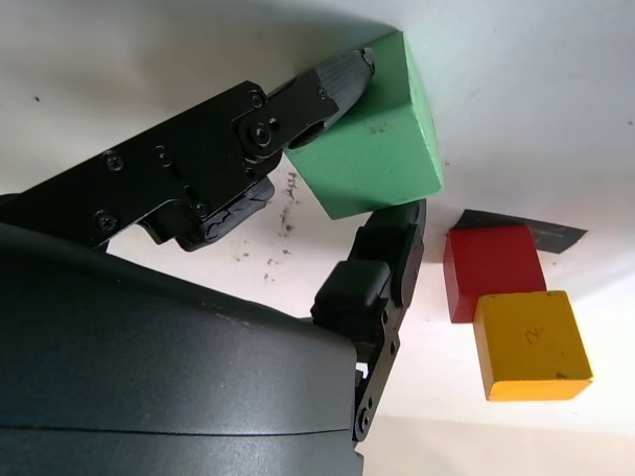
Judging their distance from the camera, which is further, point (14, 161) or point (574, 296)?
point (574, 296)

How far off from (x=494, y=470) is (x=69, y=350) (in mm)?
751

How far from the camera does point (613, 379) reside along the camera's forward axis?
1.538ft

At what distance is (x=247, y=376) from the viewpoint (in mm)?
71

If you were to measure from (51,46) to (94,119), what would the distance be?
0.04 m

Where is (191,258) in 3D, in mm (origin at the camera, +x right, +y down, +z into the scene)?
(-93, 15, 305)

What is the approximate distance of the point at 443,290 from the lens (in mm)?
329

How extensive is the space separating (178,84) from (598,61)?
0.18m

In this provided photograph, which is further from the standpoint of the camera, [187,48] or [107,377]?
[187,48]

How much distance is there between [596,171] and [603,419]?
0.58 metres

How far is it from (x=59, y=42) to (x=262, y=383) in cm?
17.3

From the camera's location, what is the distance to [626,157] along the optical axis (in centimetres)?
20.5

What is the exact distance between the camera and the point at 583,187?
0.23 m

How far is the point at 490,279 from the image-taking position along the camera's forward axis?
9.25 inches

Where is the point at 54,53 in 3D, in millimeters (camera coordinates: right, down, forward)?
(-111, -78, 174)

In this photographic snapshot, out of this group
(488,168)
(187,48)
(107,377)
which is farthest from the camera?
(488,168)

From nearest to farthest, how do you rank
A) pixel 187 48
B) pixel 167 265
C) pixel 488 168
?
pixel 187 48 < pixel 488 168 < pixel 167 265

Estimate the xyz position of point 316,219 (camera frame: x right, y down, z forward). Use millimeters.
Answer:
(0, -12, 263)

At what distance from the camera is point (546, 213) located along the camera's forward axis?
24.5 centimetres

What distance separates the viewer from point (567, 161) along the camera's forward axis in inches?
8.28

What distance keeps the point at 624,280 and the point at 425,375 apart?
25.0cm

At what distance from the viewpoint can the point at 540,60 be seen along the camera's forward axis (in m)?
0.17

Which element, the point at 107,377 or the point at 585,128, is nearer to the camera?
the point at 107,377
